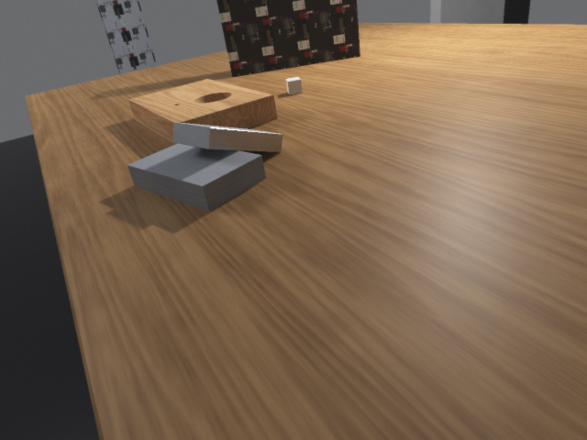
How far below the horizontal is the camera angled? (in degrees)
29

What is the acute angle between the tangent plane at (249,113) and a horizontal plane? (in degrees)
90

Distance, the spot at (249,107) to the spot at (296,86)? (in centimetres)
15

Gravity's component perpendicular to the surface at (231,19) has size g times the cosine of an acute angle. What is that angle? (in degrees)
90

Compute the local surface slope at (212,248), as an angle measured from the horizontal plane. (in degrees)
0

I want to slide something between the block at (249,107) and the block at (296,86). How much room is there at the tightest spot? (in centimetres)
8

